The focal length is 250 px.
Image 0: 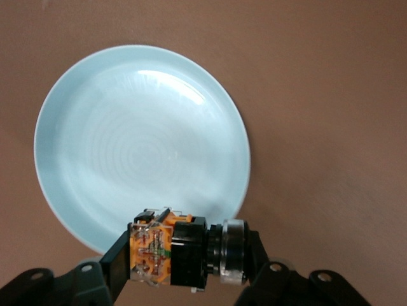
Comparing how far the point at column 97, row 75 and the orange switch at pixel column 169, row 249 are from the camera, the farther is the point at column 97, row 75.
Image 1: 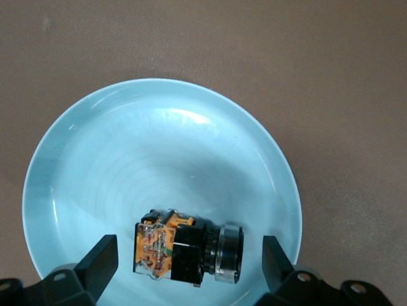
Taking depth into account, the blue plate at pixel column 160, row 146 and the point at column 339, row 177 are twelve centimetres apart.
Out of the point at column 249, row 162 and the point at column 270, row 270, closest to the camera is the point at column 270, row 270.
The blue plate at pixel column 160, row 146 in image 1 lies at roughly seventeen centimetres from the camera.
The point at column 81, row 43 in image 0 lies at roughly twenty-one centimetres from the camera.
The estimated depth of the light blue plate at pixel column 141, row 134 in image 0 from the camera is twenty-one centimetres.
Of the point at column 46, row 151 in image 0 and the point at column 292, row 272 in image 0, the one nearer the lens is the point at column 292, row 272 in image 0.
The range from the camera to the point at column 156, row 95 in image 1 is sixteen centimetres.
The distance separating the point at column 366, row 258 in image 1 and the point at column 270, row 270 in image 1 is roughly eight centimetres.
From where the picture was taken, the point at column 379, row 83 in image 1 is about sixteen centimetres away.
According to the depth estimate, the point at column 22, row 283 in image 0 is ten centimetres from the camera.
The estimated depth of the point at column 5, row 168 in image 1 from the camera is eighteen centimetres.
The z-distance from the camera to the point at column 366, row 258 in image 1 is seventeen centimetres.
